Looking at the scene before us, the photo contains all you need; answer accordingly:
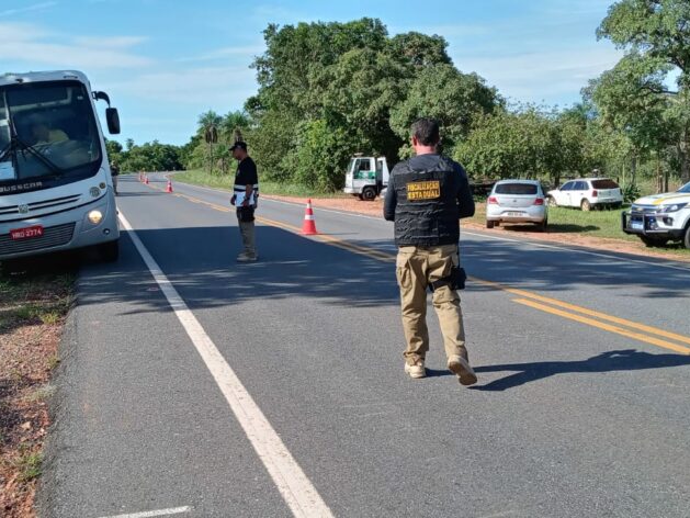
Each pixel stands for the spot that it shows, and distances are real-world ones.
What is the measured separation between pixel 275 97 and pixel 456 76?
2698 cm

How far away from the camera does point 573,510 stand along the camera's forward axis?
151 inches

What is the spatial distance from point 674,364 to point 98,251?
9.44 m

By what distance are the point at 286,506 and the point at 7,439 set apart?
207 cm

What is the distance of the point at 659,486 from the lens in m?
4.11

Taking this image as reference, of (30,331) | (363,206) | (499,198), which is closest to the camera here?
(30,331)

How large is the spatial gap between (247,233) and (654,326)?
6589mm

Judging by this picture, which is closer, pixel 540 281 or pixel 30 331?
pixel 30 331

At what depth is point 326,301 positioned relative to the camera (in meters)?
9.31

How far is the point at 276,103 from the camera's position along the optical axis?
65.0 meters

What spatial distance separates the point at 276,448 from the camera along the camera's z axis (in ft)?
15.2

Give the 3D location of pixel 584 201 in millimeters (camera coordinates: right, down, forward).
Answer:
(9510, -2297, 33593)

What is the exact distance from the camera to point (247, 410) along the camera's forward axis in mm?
5282

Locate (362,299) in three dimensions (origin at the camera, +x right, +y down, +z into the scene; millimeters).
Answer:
(195, 454, 9417)

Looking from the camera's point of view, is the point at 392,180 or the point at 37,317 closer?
the point at 392,180

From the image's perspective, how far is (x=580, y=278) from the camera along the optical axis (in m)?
11.5

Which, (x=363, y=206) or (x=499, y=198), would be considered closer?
(x=499, y=198)

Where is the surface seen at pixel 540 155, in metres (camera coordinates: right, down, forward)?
(8.68, -4.62, 37.46)

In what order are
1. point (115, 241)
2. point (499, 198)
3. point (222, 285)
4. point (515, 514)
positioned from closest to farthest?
point (515, 514)
point (222, 285)
point (115, 241)
point (499, 198)

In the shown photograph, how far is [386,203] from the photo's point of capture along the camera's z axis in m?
5.84

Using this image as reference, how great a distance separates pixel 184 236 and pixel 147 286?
7348 millimetres

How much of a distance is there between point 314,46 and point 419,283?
56905mm

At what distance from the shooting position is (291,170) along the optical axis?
55758 mm
